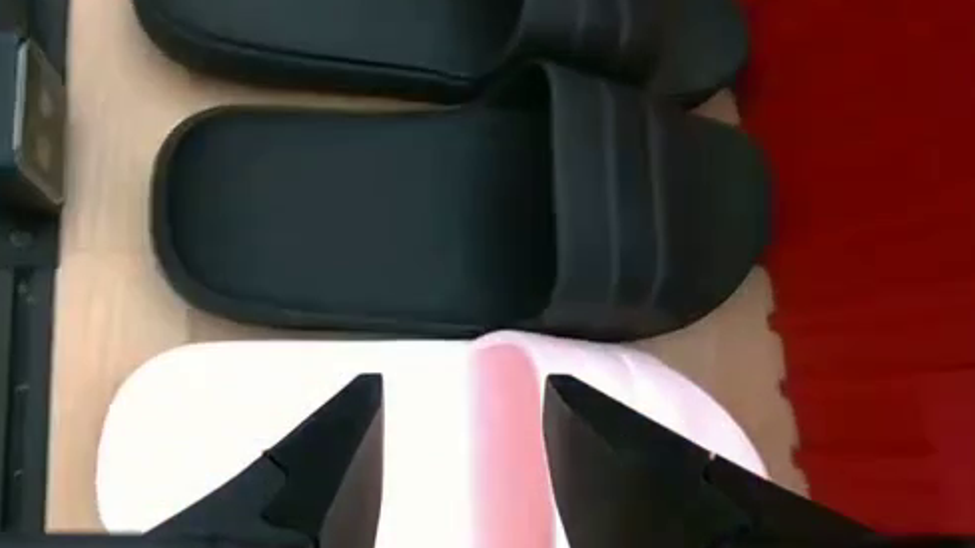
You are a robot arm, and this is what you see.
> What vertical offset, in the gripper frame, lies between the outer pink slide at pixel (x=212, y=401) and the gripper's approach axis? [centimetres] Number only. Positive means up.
-5.7
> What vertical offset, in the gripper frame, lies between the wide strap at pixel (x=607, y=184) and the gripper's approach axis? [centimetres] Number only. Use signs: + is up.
+1.1
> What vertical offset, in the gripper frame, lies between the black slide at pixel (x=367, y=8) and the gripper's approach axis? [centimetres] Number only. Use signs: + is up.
+6.9
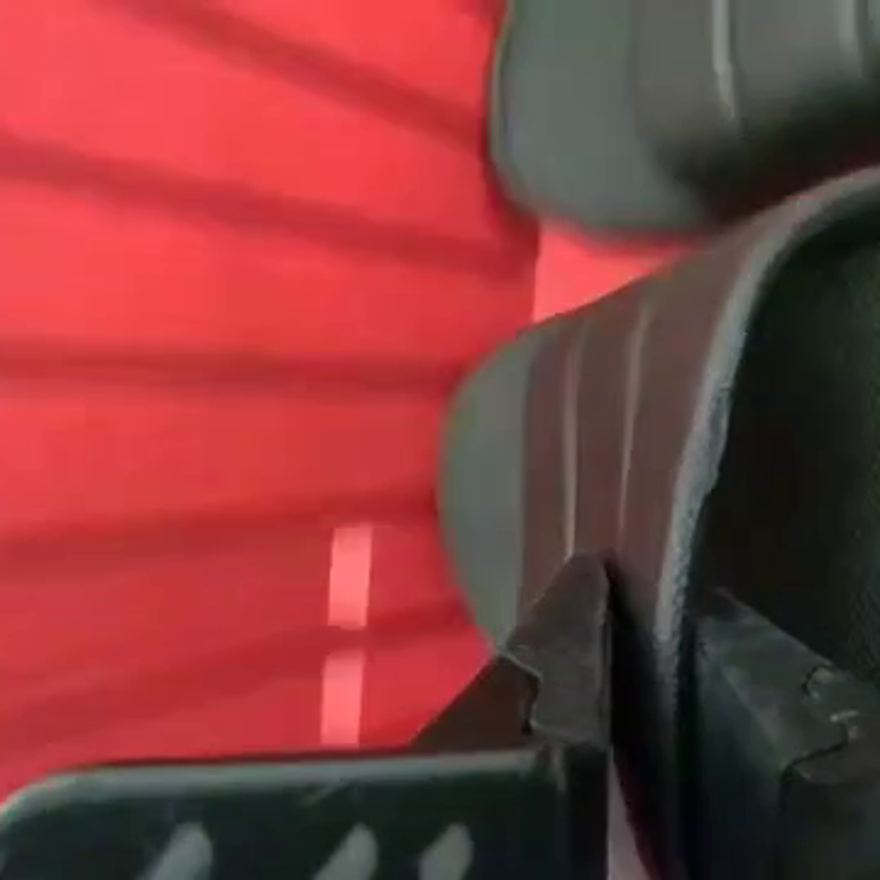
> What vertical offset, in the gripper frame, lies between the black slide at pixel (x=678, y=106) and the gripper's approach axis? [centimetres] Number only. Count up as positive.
+6.6
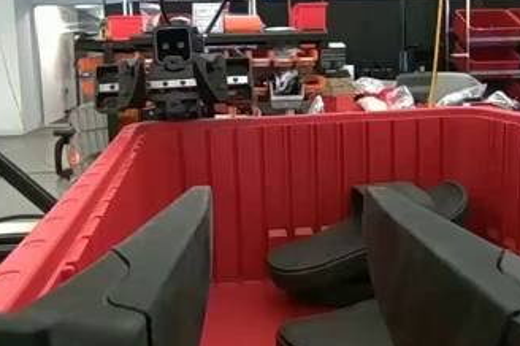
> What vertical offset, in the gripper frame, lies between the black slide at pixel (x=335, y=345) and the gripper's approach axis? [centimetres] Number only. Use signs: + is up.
-26.8
